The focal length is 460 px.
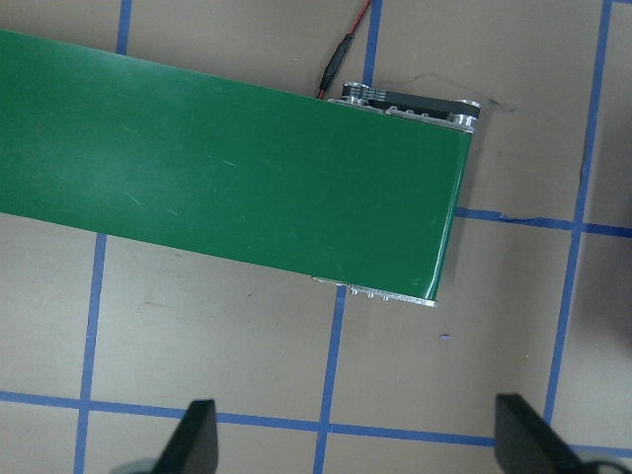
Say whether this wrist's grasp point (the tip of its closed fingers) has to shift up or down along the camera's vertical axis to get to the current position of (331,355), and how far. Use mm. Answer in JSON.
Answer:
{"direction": "down", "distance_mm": 66}

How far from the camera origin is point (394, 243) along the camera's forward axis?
1.304 ft

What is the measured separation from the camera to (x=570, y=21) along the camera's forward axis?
465 mm

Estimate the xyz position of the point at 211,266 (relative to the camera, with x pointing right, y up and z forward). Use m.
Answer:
(-0.111, -0.032, 0.460)

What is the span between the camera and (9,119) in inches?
14.83

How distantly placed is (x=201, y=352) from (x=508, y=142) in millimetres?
380

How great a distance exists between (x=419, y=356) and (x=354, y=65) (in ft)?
1.00

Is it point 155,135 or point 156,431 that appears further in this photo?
point 156,431

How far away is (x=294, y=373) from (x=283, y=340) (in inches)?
1.46

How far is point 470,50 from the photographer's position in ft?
1.51

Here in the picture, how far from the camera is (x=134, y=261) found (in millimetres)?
455

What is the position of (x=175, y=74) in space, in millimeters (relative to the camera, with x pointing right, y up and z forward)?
(-123, 134, 383)

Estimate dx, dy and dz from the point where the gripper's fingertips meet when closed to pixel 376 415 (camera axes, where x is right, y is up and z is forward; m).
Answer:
(0.047, -0.130, 0.320)

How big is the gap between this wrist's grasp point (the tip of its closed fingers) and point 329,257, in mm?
239

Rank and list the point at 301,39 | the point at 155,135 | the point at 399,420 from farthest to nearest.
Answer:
the point at 399,420, the point at 301,39, the point at 155,135

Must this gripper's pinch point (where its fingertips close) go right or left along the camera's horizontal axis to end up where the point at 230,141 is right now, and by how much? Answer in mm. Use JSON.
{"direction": "left", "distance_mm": 88}

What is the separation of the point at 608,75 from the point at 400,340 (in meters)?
0.35

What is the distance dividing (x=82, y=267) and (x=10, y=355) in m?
0.12

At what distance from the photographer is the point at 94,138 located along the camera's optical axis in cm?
38.2

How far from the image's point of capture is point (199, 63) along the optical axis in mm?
448

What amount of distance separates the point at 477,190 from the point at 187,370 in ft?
1.15

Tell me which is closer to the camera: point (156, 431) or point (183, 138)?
point (183, 138)

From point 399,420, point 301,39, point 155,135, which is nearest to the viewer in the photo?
point 155,135

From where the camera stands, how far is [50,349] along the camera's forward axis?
456 mm

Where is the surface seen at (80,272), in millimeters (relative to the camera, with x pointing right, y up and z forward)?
(-240, -38, 453)

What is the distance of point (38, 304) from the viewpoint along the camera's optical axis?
1.485ft
